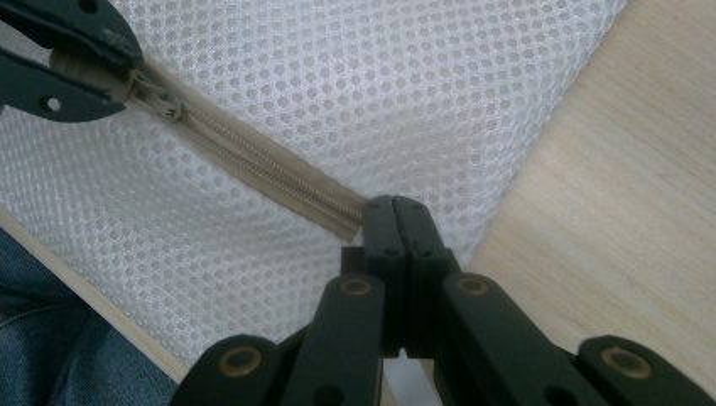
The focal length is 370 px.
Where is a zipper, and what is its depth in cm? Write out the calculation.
Position in the image: (267, 166)
Edge pixels: (201, 149), (224, 111)
Size in pixels = sqrt((224 - 201)^2 + (149 - 111)^2) = 44 px
Real size ≈ 1.4 cm
Depth = focal length * real size / size in pixels = 370 * 1.4 / 44 = 11.8 cm
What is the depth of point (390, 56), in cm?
11.3
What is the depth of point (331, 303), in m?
0.058
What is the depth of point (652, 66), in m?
0.108
